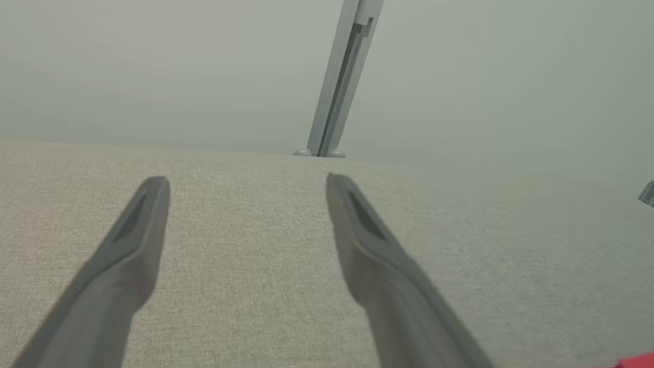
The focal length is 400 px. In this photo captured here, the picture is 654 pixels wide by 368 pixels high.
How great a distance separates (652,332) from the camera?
34.0 cm

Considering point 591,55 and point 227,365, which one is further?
point 591,55

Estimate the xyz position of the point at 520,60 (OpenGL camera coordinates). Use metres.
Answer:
(0.383, 0.246, -0.844)

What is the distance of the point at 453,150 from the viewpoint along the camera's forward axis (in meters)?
0.926

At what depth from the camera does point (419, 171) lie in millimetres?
513

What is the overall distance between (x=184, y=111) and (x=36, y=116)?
0.797ft

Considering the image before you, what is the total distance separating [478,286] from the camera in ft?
1.075

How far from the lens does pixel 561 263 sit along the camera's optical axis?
1.285 feet

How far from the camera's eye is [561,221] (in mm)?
476

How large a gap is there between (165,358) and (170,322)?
0.069 feet

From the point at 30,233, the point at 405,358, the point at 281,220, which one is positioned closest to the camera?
the point at 405,358

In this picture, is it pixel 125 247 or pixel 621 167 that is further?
pixel 621 167

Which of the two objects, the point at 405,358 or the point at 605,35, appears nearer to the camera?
the point at 405,358

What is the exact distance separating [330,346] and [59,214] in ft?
0.679

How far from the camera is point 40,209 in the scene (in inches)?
10.50

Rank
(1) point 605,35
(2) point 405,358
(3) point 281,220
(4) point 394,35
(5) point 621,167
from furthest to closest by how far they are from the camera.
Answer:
(5) point 621,167 > (1) point 605,35 > (4) point 394,35 > (3) point 281,220 > (2) point 405,358

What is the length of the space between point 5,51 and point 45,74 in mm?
64

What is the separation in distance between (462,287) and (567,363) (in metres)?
0.072

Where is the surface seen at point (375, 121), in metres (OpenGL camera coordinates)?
(0.096, 0.126, -0.829)

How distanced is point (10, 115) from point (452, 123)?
83.3 cm

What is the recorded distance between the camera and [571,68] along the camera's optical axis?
888mm

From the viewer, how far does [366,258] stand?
0.273 ft

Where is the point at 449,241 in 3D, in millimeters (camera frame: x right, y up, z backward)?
(102, -48, -372)
